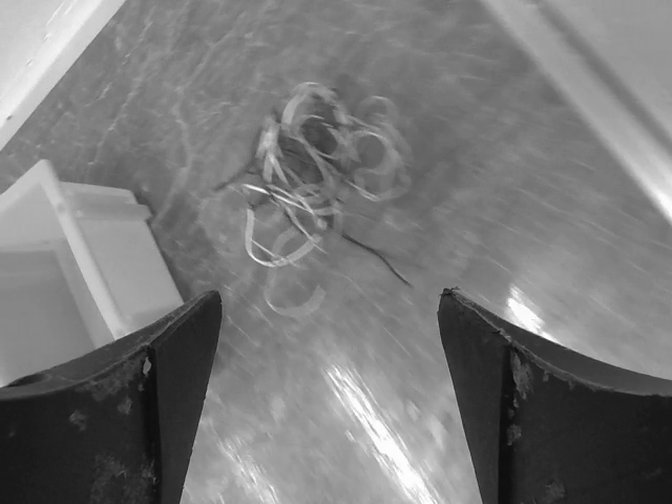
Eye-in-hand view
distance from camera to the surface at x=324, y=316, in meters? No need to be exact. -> 0.28 m
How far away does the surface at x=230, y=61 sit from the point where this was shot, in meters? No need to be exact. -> 0.30 m
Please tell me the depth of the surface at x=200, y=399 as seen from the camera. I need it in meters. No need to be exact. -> 0.13 m
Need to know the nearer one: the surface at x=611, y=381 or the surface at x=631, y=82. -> The surface at x=611, y=381
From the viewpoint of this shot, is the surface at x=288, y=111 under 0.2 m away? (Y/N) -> N
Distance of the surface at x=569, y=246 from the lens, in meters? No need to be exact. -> 0.24 m
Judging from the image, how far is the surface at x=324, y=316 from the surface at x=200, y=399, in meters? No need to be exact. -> 0.16 m
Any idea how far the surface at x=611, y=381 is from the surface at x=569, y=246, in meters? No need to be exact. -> 0.19 m
